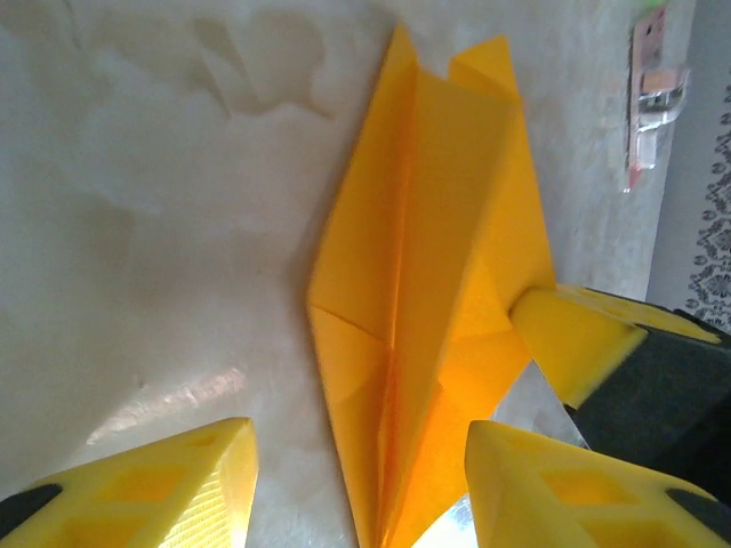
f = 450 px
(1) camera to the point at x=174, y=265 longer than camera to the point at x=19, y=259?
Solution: Yes.
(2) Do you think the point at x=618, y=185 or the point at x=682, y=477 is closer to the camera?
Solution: The point at x=682, y=477.
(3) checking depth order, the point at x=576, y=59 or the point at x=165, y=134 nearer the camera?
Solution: The point at x=165, y=134.
